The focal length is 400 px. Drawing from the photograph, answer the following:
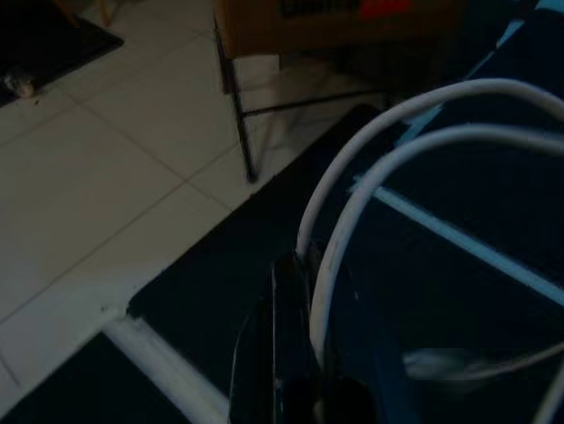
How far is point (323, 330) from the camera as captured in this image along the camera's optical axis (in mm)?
73

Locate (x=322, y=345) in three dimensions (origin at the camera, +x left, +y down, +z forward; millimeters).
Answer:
(-7, 23, 70)

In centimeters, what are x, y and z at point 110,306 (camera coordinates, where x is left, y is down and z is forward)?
(37.2, 20.5, 87.2)

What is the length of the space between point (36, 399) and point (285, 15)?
845 mm

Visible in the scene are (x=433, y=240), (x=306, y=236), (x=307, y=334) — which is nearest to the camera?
(x=307, y=334)

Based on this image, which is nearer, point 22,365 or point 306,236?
point 306,236

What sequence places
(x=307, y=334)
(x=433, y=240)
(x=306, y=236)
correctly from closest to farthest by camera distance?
1. (x=307, y=334)
2. (x=306, y=236)
3. (x=433, y=240)

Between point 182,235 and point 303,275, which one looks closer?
point 303,275

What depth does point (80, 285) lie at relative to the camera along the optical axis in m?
0.91

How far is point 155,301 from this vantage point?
2.838 ft

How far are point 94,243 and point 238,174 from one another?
15.85 inches

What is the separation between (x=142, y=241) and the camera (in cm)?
97.3

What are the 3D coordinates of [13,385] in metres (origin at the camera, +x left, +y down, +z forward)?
(0.522, 0.336, 0.783)

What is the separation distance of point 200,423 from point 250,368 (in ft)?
2.46

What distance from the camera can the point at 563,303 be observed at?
0.82 metres

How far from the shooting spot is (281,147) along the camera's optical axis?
114.2 cm

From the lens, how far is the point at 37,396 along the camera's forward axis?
0.77 metres

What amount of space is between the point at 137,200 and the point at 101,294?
27.0 centimetres

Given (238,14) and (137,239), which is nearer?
(238,14)

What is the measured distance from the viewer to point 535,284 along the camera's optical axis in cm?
84.7

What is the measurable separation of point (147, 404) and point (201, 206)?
18.47 inches

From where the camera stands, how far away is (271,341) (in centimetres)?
7.1

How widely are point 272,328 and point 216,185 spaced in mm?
1022
